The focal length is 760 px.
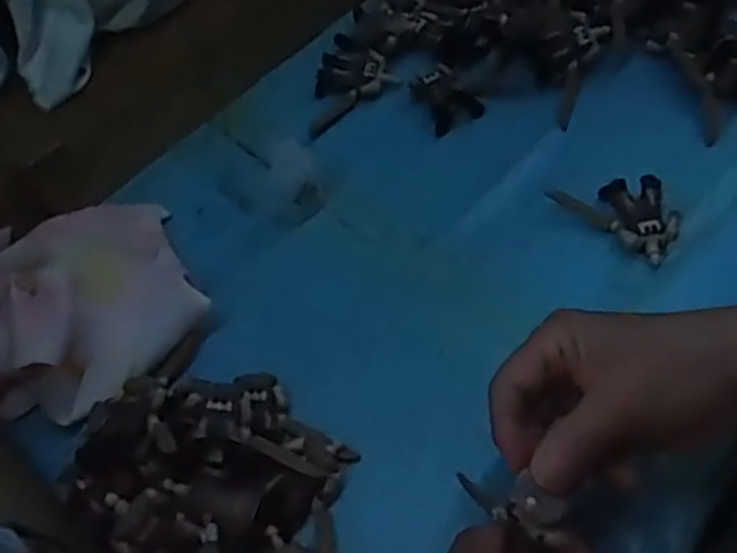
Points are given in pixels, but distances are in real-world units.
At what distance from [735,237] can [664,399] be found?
0.196 m

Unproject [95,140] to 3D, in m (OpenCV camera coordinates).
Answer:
(-0.193, -0.096, 0.543)

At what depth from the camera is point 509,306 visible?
0.467m

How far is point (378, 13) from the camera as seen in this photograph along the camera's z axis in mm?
576

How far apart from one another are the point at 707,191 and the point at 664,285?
7.8 cm

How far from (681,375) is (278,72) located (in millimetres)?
391

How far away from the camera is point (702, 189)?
0.488 metres

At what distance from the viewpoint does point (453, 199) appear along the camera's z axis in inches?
20.17

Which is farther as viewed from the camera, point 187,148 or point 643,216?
point 187,148

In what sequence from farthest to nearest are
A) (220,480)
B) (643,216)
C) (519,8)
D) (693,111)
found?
(519,8) → (693,111) → (643,216) → (220,480)

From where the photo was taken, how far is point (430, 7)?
1.930ft

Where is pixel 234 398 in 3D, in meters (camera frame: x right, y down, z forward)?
(-0.072, 0.065, 0.410)

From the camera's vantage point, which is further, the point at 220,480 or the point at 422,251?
the point at 422,251

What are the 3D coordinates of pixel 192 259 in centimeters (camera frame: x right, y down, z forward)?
(-11.3, -1.1, 49.4)

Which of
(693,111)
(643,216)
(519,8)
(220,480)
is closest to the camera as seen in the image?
(220,480)

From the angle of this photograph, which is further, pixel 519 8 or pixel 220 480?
pixel 519 8

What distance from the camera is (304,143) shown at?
1.766 feet

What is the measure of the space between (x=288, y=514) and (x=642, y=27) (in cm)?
42.3

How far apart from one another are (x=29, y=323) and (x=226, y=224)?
13.7 cm

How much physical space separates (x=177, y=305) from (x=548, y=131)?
276 mm

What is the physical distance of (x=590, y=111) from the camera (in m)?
0.528

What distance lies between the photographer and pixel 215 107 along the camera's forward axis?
22.33 inches

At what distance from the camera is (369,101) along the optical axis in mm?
552
